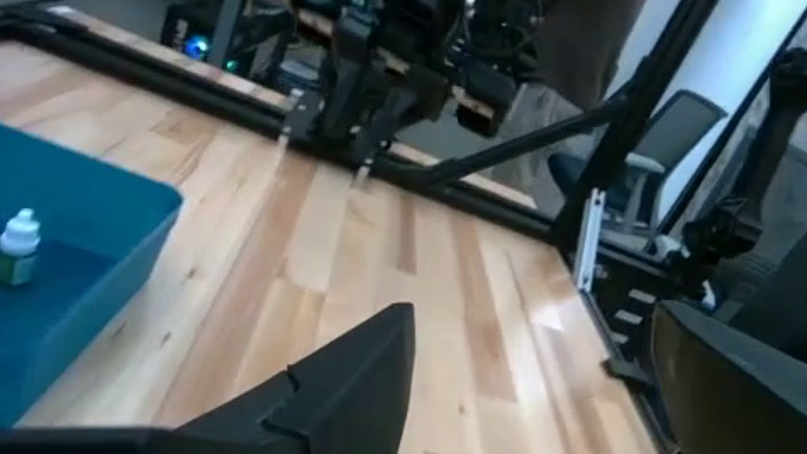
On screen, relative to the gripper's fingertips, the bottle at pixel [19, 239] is higher.
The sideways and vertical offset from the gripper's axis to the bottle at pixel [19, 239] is 11.4 inches to the left and 2.3 inches down.
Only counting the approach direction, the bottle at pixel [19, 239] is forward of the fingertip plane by 8.1 inches.
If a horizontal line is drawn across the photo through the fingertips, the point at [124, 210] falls above it.
